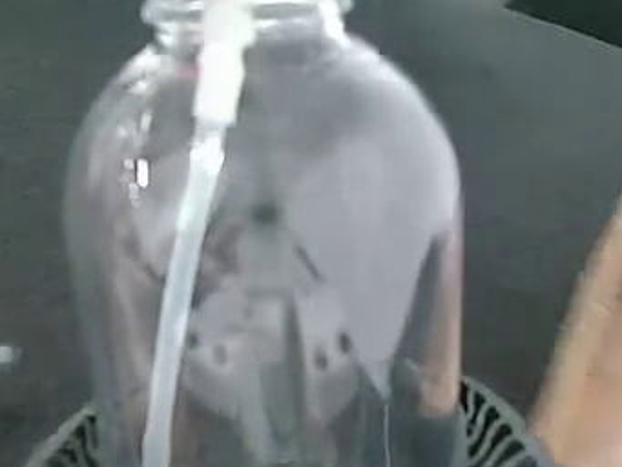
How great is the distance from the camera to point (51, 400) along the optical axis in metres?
0.217

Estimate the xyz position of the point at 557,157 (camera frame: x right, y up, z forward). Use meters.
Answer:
(0.092, 0.028, 0.306)

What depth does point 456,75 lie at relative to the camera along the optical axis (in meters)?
0.340

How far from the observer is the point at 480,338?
245mm

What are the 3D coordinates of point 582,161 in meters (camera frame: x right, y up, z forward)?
(0.101, 0.027, 0.307)

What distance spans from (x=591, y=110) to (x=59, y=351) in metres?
0.225

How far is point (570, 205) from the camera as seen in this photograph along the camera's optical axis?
28.8cm

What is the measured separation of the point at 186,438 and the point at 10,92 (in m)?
0.208

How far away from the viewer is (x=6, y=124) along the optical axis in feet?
0.935

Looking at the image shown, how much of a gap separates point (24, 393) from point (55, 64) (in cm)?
14.2

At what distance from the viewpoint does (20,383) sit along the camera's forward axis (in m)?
0.219

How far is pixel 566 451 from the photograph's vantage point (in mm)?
224

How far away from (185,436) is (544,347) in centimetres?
14.9

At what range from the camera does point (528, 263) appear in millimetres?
265

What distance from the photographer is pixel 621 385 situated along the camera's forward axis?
0.246 metres

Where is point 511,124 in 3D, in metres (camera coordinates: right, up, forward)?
(0.077, 0.042, 0.318)
